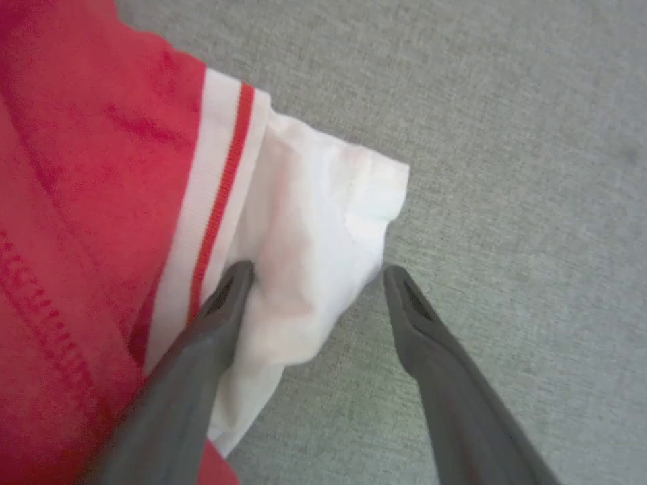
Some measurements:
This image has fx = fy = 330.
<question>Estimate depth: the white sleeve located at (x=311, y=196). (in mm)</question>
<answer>approximately 89 mm</answer>
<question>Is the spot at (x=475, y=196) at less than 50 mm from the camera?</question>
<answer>no</answer>
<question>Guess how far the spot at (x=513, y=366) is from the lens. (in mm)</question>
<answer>approximately 118 mm</answer>
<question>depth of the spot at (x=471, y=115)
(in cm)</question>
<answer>approximately 11.0 cm</answer>
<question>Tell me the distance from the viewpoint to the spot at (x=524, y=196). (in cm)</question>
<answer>approximately 11.5 cm</answer>
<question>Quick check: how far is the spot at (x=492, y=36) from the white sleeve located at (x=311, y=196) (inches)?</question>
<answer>approximately 3.4 in</answer>
